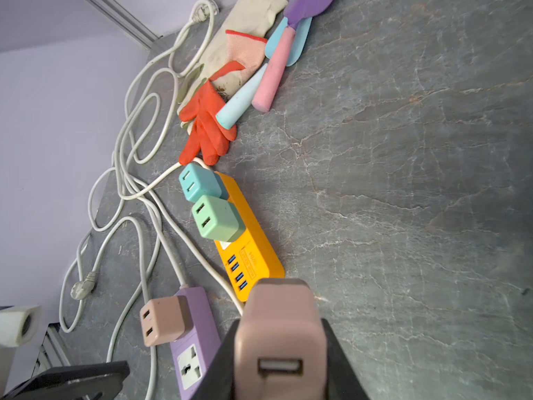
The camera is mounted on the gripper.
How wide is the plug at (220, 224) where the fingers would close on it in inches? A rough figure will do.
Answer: 2 inches.
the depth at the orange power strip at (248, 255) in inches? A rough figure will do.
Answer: 10 inches.
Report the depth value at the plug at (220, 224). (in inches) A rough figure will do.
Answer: 9 inches.
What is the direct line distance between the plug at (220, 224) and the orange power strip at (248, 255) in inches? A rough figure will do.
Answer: 2 inches.
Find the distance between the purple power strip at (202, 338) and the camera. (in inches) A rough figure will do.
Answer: 11 inches.
